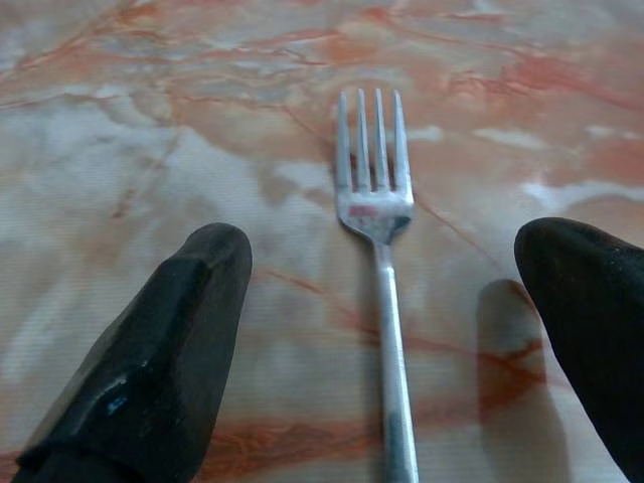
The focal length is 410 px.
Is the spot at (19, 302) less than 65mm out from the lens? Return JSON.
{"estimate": false}
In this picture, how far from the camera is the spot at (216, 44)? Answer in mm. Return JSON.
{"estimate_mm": 180}
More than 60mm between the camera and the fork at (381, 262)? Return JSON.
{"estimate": true}
